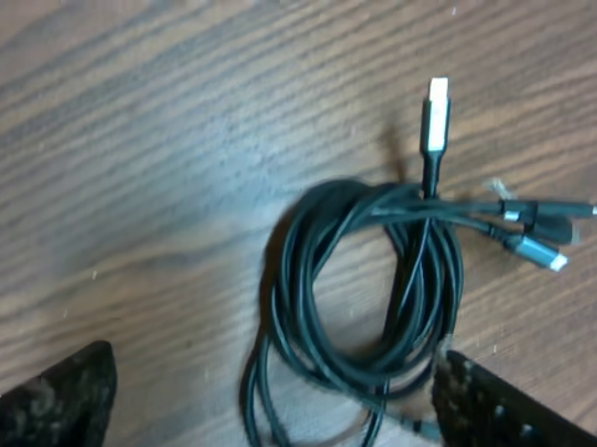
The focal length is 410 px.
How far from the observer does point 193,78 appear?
0.184 meters

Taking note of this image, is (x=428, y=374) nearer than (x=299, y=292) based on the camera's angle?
No

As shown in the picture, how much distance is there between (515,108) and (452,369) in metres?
0.182

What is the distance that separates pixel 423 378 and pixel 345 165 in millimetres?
110

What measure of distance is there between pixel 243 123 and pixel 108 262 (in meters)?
0.086

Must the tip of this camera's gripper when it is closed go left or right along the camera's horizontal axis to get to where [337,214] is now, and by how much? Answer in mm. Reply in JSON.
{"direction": "right", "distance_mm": 22}

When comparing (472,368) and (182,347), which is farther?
(182,347)

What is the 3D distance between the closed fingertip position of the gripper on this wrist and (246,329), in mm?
90

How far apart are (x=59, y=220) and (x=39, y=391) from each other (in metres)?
0.120

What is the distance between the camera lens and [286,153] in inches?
7.52

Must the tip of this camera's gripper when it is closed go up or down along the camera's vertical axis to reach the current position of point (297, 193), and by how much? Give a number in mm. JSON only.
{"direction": "up", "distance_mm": 48}

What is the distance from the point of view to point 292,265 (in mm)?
180

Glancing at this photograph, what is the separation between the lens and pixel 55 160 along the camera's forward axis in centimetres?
16.8

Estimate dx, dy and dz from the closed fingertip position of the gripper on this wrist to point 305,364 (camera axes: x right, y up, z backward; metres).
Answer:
(0.008, -0.030, -0.087)

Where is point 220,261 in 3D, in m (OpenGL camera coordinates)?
(-0.035, -0.017, -0.181)

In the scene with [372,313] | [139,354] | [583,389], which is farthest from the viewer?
[583,389]

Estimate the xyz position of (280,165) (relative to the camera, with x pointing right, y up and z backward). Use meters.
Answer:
(-0.009, 0.027, -0.190)

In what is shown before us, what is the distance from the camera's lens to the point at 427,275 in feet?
0.642

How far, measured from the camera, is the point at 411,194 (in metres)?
0.190

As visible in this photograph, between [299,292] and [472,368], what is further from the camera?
[299,292]

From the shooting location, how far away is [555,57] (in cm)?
22.9

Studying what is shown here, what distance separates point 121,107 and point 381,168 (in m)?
0.124

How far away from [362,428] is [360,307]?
2.25 inches

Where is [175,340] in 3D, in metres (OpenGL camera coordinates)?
(-0.054, -0.052, -0.175)

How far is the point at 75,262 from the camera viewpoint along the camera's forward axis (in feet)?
0.550

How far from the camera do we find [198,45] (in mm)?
185

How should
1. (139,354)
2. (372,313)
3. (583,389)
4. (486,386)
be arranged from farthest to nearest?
1. (583,389)
2. (372,313)
3. (139,354)
4. (486,386)
